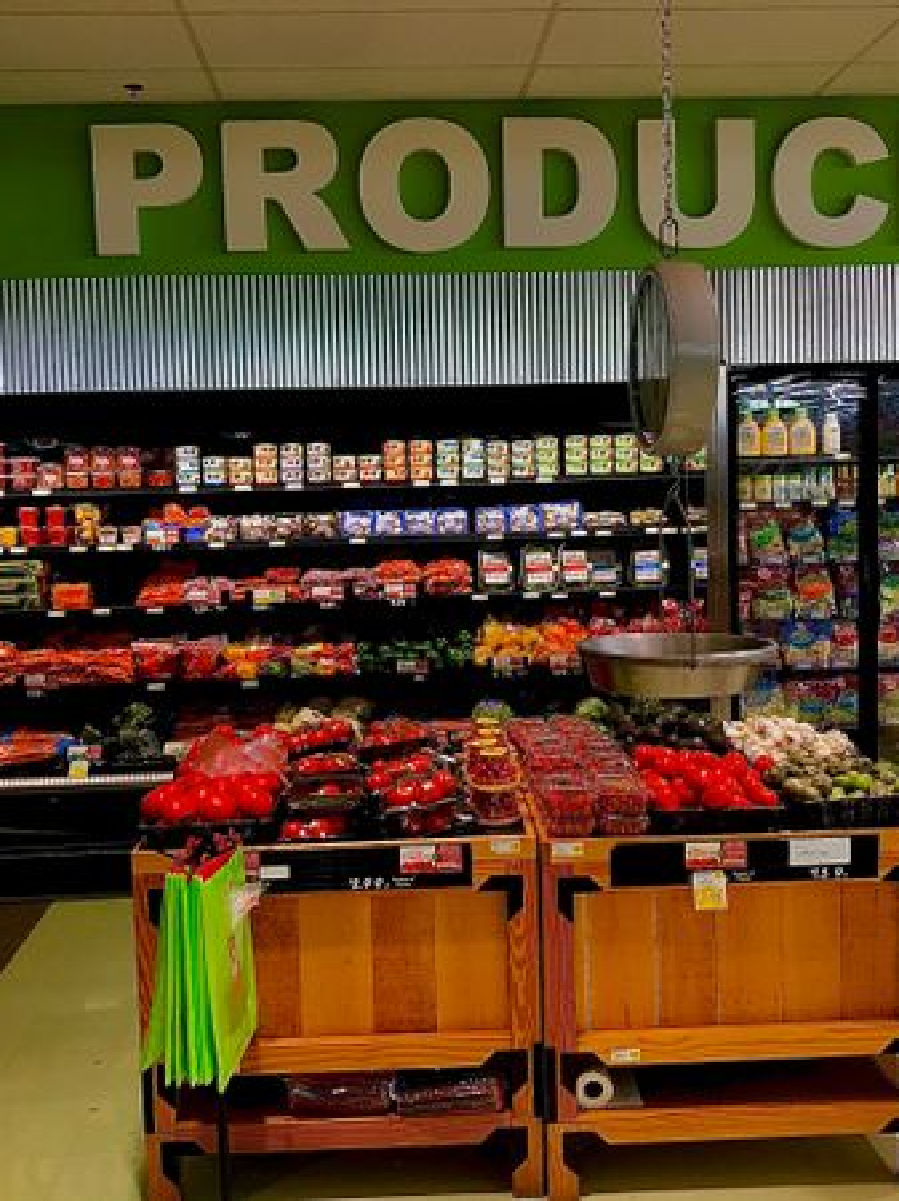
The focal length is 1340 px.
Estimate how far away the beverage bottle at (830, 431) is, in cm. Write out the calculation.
Opposite edges: (830, 410), (830, 456)
Real size ≈ 22.3 cm
Size in pixels = 456 − 410 = 46 px
Depth = focal length × real size / size in pixels = 1340 × 22.3 / 46 = 649.6 cm
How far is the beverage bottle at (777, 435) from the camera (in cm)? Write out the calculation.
Opposite edges: (775, 408), (774, 457)
Real size ≈ 23.3 cm
Size in pixels = √((775 − 774)² + (457 − 408)²) = 49 px
Depth = focal length × real size / size in pixels = 1340 × 23.3 / 49 = 637.2 cm
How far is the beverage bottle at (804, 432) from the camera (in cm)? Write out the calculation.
Opposite edges: (802, 408), (802, 456)
Real size ≈ 23.4 cm
Size in pixels = 456 − 408 = 48 px
Depth = focal length × real size / size in pixels = 1340 × 23.4 / 48 = 653.2 cm
